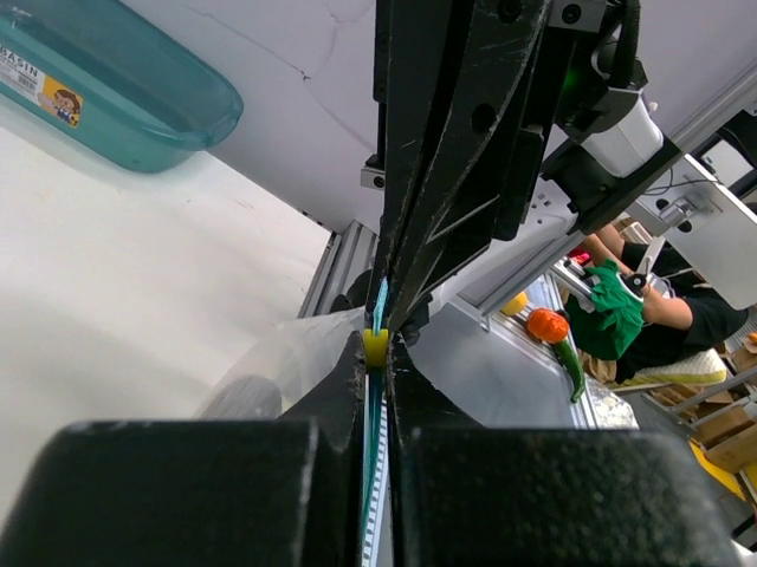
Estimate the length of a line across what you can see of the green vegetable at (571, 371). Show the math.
Actual size ≈ 12.0 cm
Opposite edges: (561, 341), (580, 395)
Size in the image = √((580 - 561)² + (395 - 341)²) = 57 px
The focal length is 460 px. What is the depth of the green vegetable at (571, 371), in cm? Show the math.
Distance from the camera = focal length × actual size / size in the image = 460 × 12.0 / 57 = 96.8 cm
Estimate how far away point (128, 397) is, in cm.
39.0
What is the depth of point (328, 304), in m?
0.63
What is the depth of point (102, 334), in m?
0.41
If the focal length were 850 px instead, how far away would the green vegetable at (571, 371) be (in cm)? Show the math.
Distance from the camera = focal length × actual size / size in the image = 850 × 12.0 / 57 = 178.9 cm
